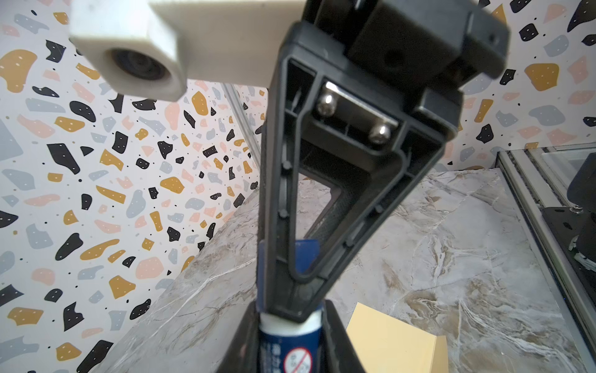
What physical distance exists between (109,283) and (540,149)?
1012 mm

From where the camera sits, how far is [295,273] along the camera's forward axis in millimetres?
70

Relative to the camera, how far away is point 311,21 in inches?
2.83

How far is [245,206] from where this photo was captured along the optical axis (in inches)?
28.75

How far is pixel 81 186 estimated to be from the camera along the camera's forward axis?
0.422 metres

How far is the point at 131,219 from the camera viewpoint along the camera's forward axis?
0.493 meters

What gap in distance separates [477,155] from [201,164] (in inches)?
30.27

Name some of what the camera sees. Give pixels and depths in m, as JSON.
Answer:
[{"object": "blue glue stick", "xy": [290, 352], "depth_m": 0.071}]

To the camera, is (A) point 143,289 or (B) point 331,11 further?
(A) point 143,289

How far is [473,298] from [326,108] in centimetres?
37.3

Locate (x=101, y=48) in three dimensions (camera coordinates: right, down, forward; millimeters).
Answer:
(-69, -50, 75)

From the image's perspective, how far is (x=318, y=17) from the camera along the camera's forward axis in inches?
2.66

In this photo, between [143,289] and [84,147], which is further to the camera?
[143,289]

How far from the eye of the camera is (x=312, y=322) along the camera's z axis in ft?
0.243

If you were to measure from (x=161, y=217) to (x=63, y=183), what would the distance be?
0.633ft

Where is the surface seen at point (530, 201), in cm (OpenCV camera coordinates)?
(43.7, 0.7, 38.4)

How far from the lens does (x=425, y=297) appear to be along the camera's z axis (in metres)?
0.318

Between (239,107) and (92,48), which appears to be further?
(239,107)
